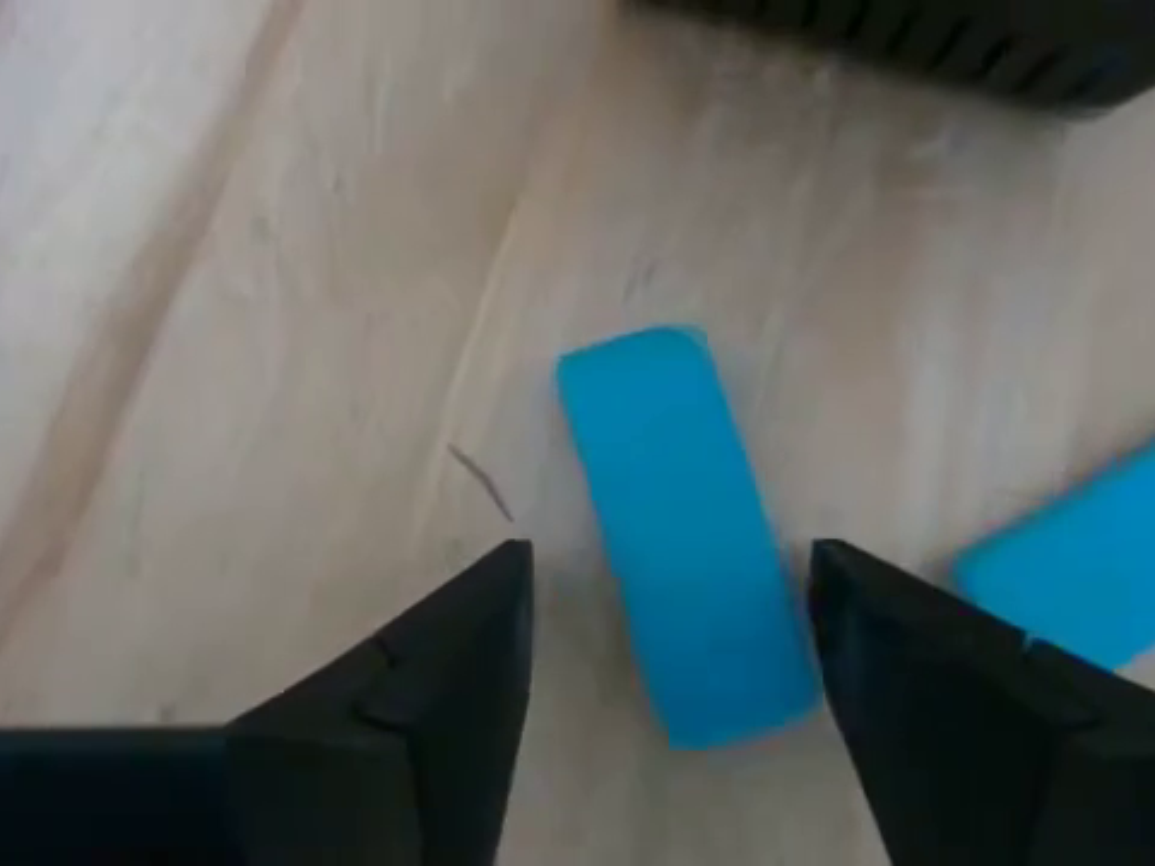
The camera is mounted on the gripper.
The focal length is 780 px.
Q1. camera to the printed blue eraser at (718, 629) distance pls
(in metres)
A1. Maybe 0.099 metres.

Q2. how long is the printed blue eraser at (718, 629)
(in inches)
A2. I'd put the printed blue eraser at (718, 629) at 2.1 inches.

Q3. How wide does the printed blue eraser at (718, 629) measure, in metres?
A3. Probably around 0.021 metres.

